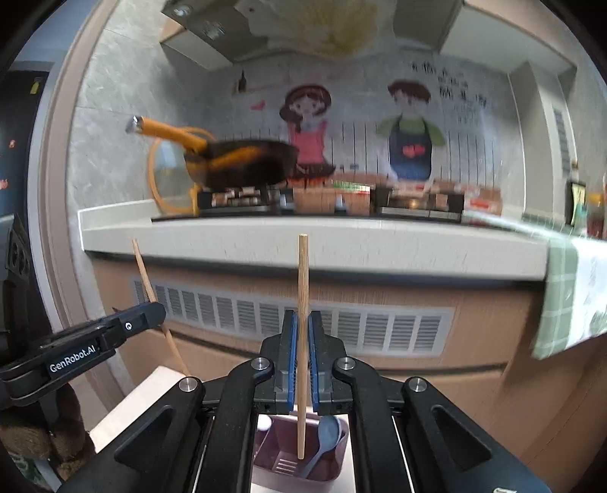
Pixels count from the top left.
Looking at the blue-grey spoon at (326, 436) and the vent grille at (379, 326), the one further back is the vent grille.
The distance from the blue-grey spoon at (326, 436) to the white counter at (341, 245) is 23.0cm.
Between the orange handle at (170, 133) and the vent grille at (379, 326), the distance is 48.0cm.
The orange handle at (170, 133) is at a depth of 34.2cm.
The photo places the surface at (192, 263) at a depth of 34.8cm.
